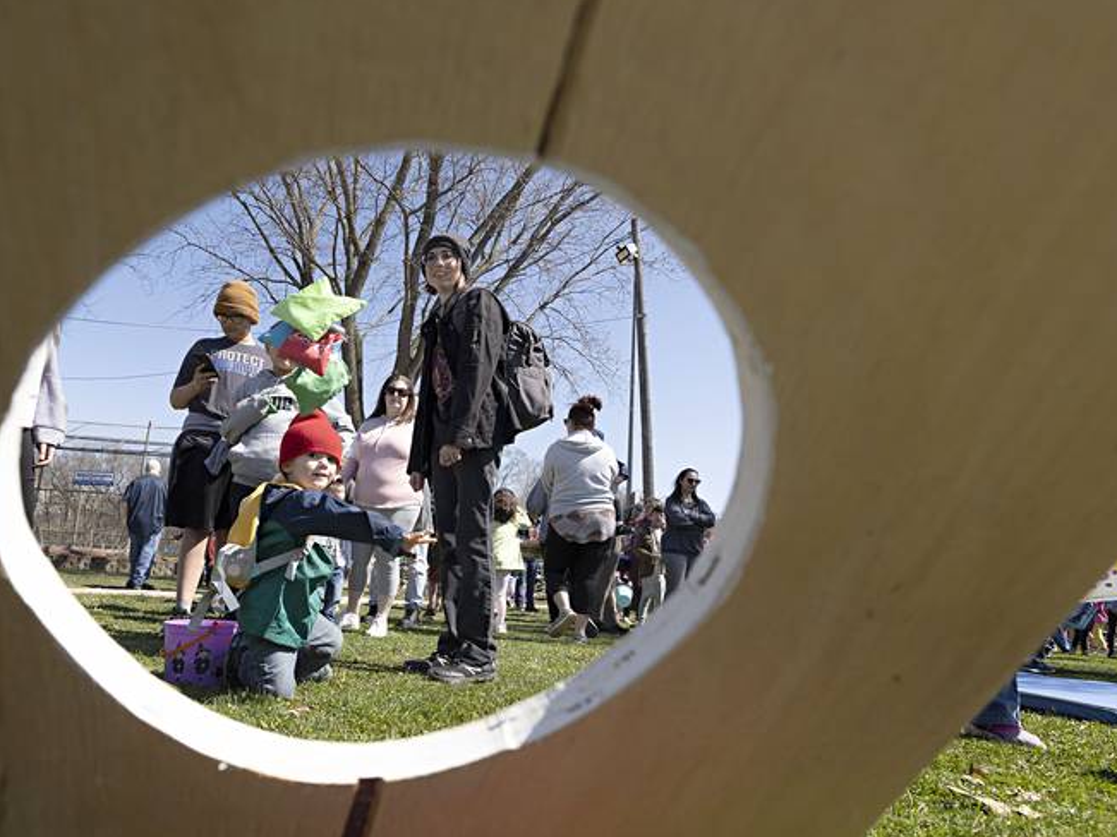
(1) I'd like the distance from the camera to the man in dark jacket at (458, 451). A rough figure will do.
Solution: 4.62 m, roughly.
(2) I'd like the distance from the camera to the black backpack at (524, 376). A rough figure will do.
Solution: 4.91 m, roughly.
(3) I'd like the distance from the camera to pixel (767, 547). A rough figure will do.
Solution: 1.86 m, roughly.
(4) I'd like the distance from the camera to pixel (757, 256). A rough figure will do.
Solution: 1.77 m, roughly.
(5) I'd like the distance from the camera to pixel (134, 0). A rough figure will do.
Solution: 1.65 m, roughly.
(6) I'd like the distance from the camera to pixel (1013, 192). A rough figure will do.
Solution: 1.75 m, roughly.
